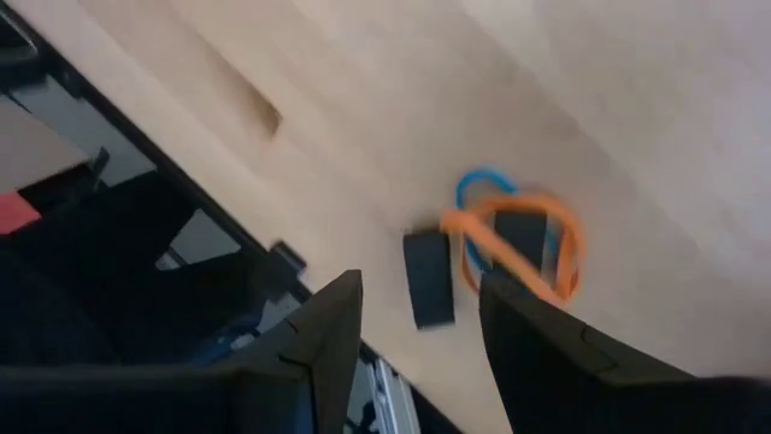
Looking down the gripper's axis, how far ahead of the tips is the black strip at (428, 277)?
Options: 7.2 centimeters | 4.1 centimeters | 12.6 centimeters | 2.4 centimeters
7.2 centimeters
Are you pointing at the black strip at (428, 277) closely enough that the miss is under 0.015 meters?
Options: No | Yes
No
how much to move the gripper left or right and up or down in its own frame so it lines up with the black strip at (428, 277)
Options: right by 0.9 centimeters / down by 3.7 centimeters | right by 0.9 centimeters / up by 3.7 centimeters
right by 0.9 centimeters / down by 3.7 centimeters
